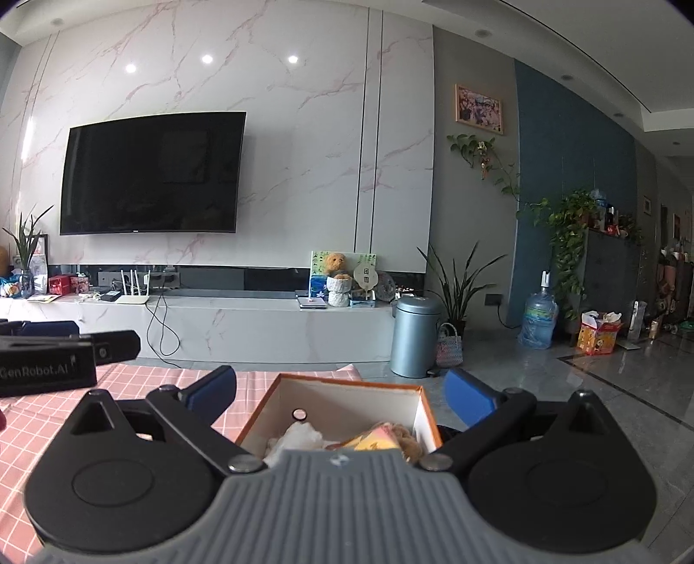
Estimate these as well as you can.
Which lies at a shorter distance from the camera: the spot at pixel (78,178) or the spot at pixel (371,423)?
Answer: the spot at pixel (371,423)
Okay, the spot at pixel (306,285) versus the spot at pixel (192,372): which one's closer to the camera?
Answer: the spot at pixel (192,372)
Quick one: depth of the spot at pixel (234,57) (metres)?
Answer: 1.57 m
